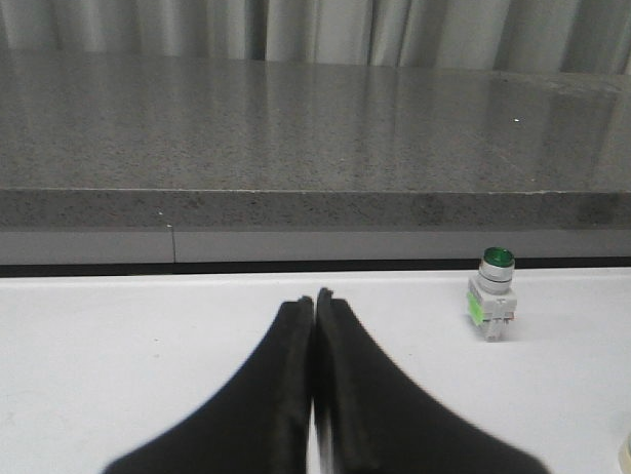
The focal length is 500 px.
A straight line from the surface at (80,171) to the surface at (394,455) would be 496 millimeters long.
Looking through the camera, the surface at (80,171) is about 488 millimeters away.
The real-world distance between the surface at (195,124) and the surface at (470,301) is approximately 399 millimeters.
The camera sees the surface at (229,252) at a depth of 523 millimeters.
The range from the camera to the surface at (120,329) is 439 millimeters.
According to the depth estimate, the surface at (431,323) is 471 millimeters from the camera.
